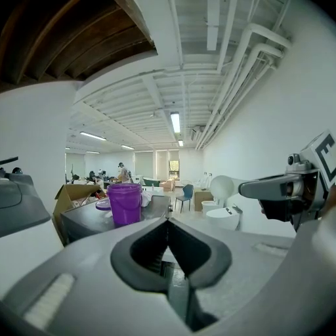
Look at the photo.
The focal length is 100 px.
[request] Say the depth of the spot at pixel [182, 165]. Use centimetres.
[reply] 477.4 cm
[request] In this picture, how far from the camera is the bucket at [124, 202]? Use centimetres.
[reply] 37.0 cm
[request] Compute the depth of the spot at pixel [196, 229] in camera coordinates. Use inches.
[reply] 3.0 in
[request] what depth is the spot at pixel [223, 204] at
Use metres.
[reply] 2.319 m
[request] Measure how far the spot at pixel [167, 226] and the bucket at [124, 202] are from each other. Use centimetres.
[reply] 33.2 cm
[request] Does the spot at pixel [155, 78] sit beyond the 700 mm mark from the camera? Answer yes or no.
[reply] yes
